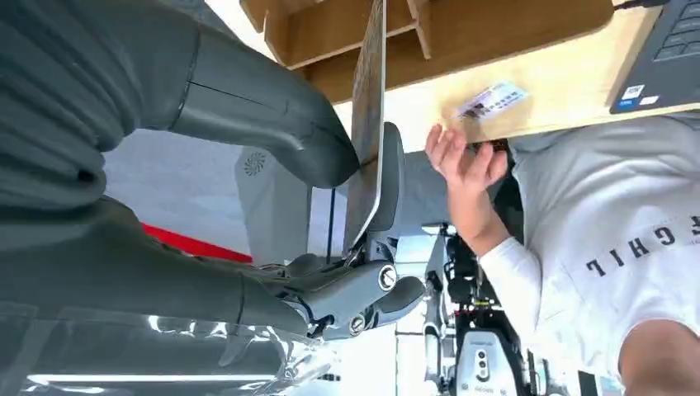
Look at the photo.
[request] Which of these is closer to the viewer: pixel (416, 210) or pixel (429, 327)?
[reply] Pixel (429, 327).
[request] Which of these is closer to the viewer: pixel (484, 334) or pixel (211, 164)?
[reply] Pixel (484, 334).
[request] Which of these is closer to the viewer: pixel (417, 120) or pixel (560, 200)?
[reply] Pixel (417, 120).
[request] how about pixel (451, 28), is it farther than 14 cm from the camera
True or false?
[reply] True.
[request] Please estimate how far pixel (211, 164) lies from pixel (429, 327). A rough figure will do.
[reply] 187 cm.
